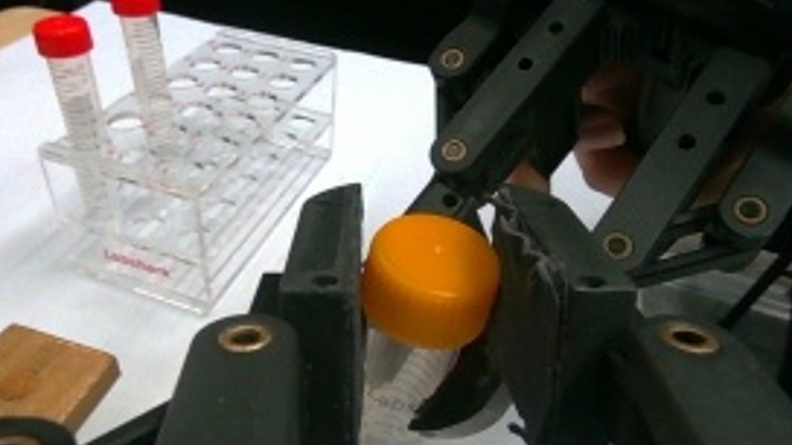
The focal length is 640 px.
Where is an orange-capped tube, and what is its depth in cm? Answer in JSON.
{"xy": [432, 263], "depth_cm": 8.9}
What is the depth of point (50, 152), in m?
0.275
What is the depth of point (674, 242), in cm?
11.4
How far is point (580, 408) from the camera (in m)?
0.075
